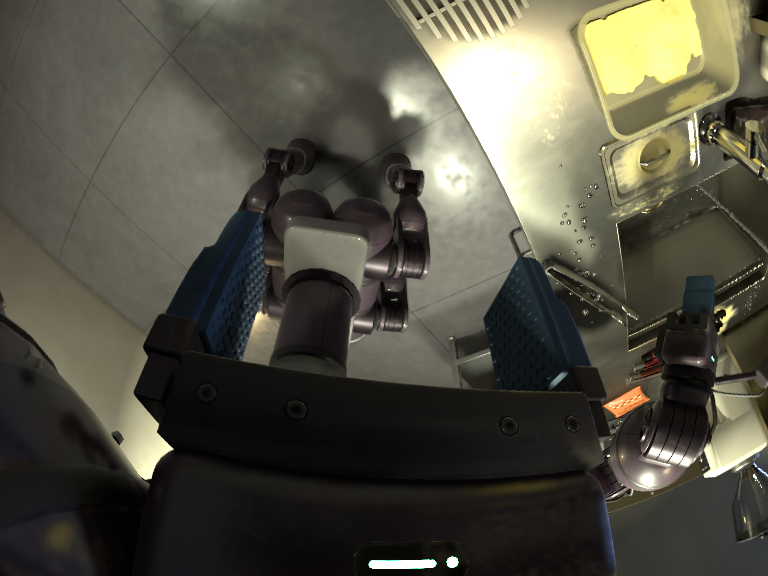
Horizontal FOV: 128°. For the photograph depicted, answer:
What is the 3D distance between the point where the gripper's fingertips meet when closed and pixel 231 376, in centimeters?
8.0

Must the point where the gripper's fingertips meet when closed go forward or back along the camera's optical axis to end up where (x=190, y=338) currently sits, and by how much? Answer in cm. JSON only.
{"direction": "back", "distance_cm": 5.9}

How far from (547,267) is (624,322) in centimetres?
28.2

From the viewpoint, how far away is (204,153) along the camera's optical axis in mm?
1148

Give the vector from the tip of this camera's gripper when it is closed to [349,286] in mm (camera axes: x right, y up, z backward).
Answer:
(-81, -3, -665)

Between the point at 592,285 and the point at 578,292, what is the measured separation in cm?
3.1

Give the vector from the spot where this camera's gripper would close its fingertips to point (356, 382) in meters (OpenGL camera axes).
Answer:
(-0.007, -0.025, 0.065)

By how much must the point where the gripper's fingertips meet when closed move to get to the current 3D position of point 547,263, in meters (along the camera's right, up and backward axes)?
(0.240, 0.030, -0.336)

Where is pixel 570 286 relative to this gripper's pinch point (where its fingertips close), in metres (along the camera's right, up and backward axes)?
(0.304, -0.004, -0.377)

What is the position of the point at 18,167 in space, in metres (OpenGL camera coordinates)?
(-2.019, 0.665, -1.036)

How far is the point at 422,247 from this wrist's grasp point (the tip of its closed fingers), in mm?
725

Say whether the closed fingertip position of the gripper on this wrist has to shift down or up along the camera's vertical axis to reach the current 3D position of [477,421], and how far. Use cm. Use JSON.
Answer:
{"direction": "down", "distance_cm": 3.4}

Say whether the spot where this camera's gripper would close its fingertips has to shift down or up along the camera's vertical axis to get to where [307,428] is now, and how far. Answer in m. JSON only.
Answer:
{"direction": "down", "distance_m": 0.032}

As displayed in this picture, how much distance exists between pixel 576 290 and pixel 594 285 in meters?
0.033

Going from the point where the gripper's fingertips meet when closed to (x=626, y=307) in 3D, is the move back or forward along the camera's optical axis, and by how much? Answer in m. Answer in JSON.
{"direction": "forward", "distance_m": 0.396}

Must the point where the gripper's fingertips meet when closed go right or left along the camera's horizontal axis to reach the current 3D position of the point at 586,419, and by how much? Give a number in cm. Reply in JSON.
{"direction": "right", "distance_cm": 4.7}

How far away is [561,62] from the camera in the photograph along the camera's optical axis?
28.1 centimetres

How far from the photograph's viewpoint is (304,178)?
1.245 meters

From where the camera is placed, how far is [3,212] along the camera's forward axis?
117.8cm

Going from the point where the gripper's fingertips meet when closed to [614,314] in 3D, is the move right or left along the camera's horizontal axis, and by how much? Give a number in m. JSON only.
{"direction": "right", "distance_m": 0.441}
